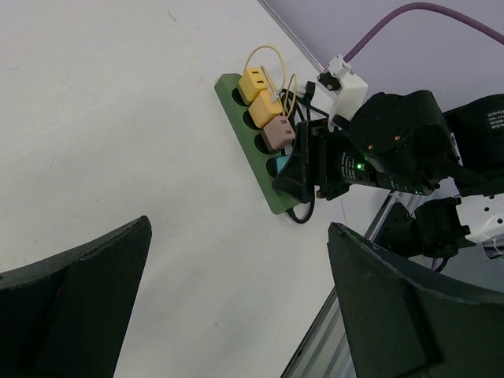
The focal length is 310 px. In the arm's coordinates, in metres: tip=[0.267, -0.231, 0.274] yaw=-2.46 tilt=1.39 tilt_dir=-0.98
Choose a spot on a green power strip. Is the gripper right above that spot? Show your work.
Green power strip: pixel (279, 201)
Going straight down, the gripper lands at: (142, 299)
Error right in the picture ~ 0.176 m
Error up in the picture ~ 0.157 m
Picture right, in the arm's axes = (cos(yaw), sin(yaw)) = (cos(-2.46), sin(-2.46)) = (-0.777, -0.630)
Picture up, in the arm's axes = (-sin(yaw), cos(yaw)) = (0.630, -0.777)
Move = error right * picture right + error up * picture up = 0.176 * (-0.777, -0.630) + 0.157 * (0.630, -0.777) = (-0.038, -0.233) m
New position = tip + move = (0.267, -0.231) + (-0.038, -0.233) = (0.229, -0.464) m
Length of the move = sqrt((-0.038)**2 + (-0.233)**2) = 0.236 m
Lined up (within 0.02 m)? 0.236 >= 0.02, so no
